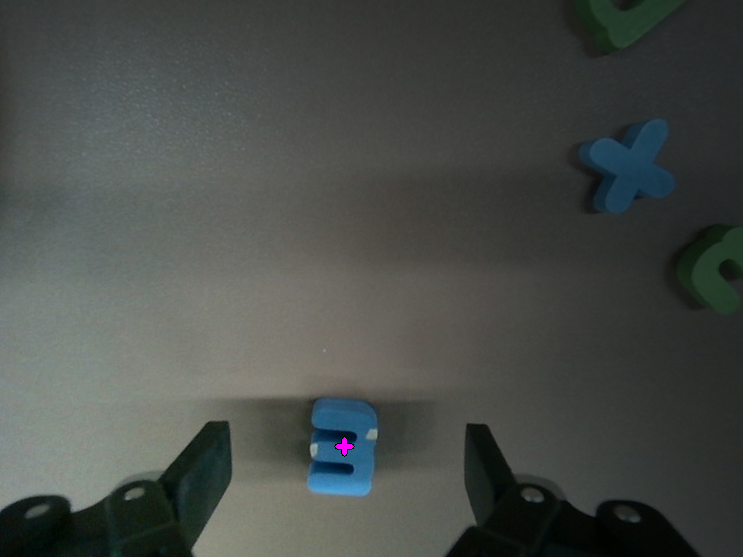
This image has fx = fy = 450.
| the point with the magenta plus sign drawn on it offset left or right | left by 0.1 centimeters |
